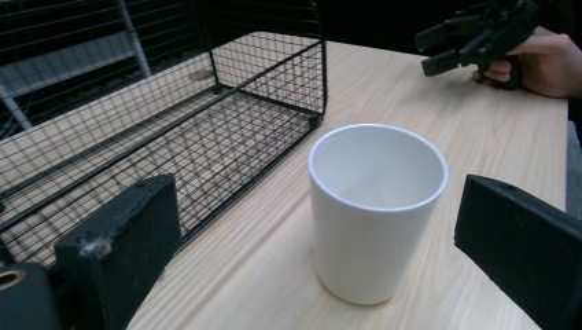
**Check the photo: how much farther is the spot at pixel column 106, row 136 than the spot at pixel column 195, row 162?**
about 6.4 cm

**In the actual world, the spot at pixel column 341, row 103 is how far from the spot at pixel column 106, row 136?**
about 31.8 cm

**For this image, is the spot at pixel column 468, row 62 less than 80 cm away from the camera? Write 1 for yes and 0 for no.**
1

**Camera-to-spot at pixel column 455, row 29 range?**
about 41.3 cm

**Guess how far the spot at pixel column 286, row 114 is from the lens.**
about 39.8 cm

**Tell me the distance from the viewpoint to the spot at pixel column 70, row 154.**
about 36.3 cm

**Distance, the spot at pixel column 70, row 154 to the spot at pixel column 468, row 62?**
about 49.6 cm

**What's the z-distance of the spot at pixel column 341, row 103 from the camera?**
about 41.7 cm

